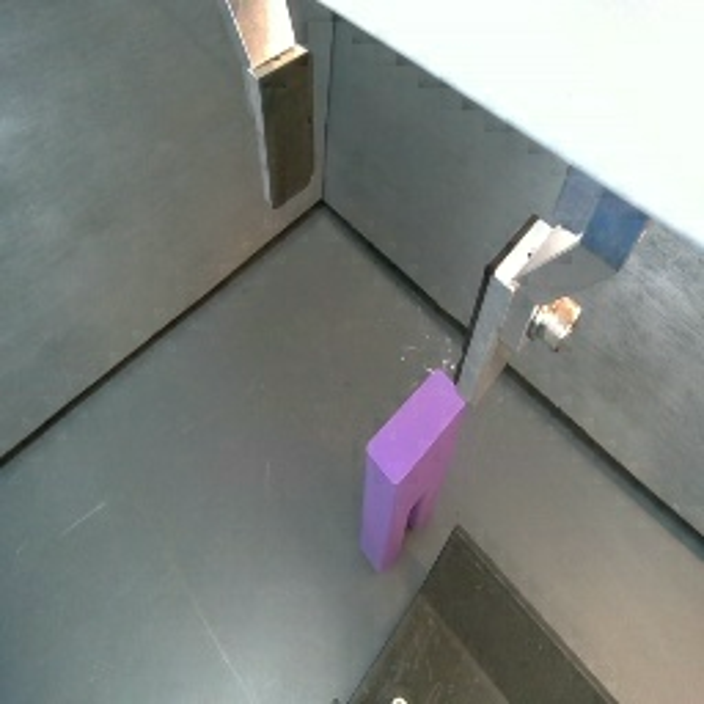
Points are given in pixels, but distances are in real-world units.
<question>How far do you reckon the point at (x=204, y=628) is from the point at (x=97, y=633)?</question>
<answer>about 2.5 inches</answer>
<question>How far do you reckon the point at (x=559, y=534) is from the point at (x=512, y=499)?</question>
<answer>about 1.3 inches</answer>
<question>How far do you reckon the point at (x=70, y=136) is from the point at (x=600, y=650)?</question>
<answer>about 17.3 inches</answer>
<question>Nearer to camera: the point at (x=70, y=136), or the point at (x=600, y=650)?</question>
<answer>the point at (x=600, y=650)</answer>
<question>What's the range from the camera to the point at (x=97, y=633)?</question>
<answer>about 10.1 inches</answer>
